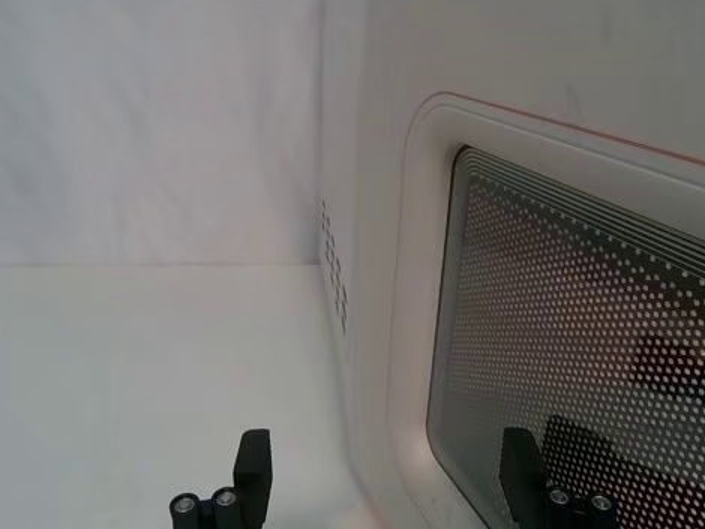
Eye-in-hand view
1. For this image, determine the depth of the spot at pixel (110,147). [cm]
52.3 centimeters
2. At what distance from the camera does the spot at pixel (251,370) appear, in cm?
42.0 centimeters
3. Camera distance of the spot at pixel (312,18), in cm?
48.8 centimeters
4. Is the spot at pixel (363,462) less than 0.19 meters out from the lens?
no
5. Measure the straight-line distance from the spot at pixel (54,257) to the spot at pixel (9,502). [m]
0.307 meters
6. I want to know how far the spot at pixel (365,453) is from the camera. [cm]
30.5 centimeters
